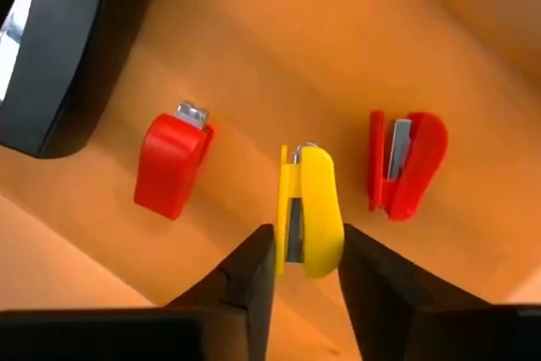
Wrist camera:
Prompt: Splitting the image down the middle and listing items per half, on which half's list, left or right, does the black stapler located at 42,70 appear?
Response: left

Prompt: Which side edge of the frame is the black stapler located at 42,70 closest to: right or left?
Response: left

